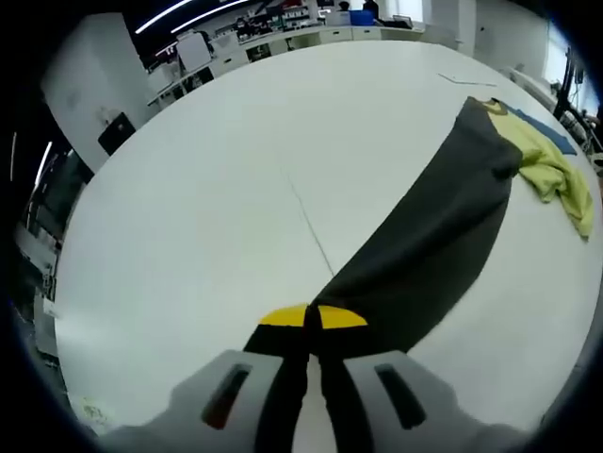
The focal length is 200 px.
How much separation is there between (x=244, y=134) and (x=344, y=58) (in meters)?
0.418

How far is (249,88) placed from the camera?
0.387 m

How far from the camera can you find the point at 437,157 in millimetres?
172

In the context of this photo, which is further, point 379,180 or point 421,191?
point 379,180

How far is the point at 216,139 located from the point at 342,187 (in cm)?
22.7

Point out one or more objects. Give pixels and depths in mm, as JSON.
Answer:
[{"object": "dark sleeve", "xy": [433, 245], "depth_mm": 123}, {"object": "white table", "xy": [207, 189], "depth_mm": 211}]

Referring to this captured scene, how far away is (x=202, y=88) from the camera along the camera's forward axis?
0.555 m

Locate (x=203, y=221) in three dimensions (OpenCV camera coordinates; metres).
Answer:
(-0.112, 0.000, 0.187)

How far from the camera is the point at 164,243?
18.3cm

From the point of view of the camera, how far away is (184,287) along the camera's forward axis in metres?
0.151

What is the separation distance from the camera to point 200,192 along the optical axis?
211 mm

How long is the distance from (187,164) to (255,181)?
14.9 centimetres

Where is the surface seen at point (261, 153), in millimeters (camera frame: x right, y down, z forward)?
(-59, -81, 224)

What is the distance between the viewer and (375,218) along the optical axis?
0.153m

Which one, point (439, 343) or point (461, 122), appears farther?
point (461, 122)

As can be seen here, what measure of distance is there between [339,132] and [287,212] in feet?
0.399

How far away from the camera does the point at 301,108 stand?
27.0 centimetres

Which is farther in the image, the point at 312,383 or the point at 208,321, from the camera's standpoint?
the point at 208,321
